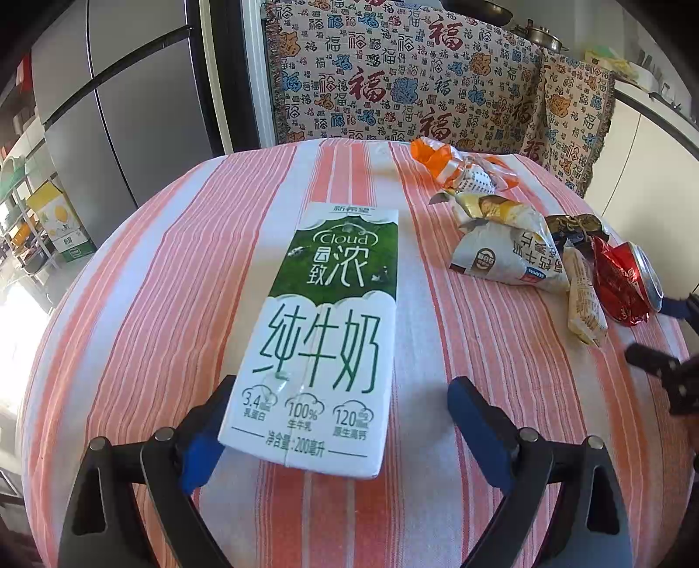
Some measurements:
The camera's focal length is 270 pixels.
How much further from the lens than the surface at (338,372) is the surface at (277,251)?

0.088 m

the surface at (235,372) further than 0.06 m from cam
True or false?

true

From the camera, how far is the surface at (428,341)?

0.126 m

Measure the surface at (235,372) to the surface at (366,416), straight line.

0.073 m

